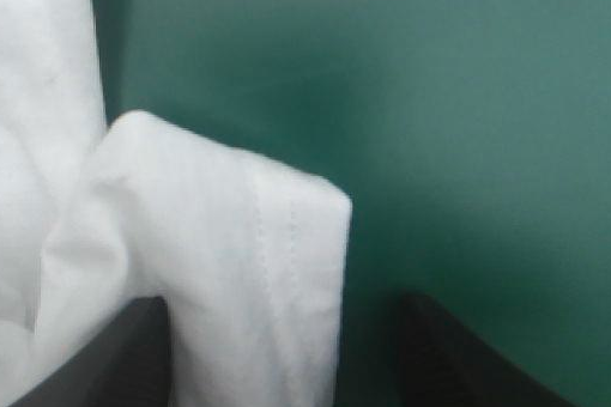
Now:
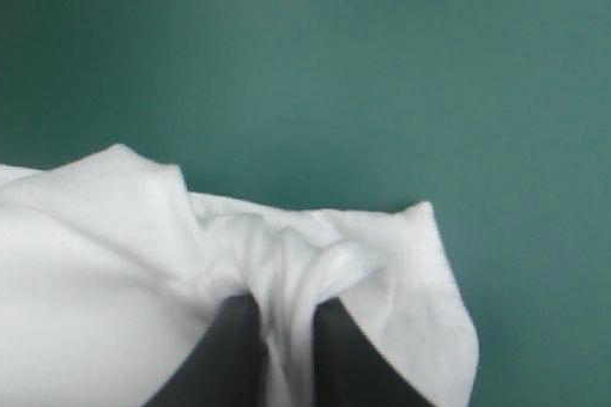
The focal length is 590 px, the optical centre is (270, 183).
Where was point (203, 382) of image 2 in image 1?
on the gripper
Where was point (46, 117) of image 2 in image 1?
out of view
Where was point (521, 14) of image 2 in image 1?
out of view
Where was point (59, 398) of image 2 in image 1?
out of view
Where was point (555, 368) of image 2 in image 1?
out of view
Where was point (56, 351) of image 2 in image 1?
out of view
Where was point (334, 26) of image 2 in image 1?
out of view
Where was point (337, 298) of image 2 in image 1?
moved
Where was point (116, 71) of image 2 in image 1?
out of view
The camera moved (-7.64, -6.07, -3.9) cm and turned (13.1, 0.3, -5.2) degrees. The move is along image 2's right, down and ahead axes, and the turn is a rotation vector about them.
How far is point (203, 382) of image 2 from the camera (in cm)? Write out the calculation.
In image 1: it moves with the camera, so can't triangulate
Estimated depth ≈ 8.6 cm
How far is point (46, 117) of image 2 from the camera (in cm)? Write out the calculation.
In image 1: out of view, so can't triangulate
Estimated depth ≈ 16.2 cm
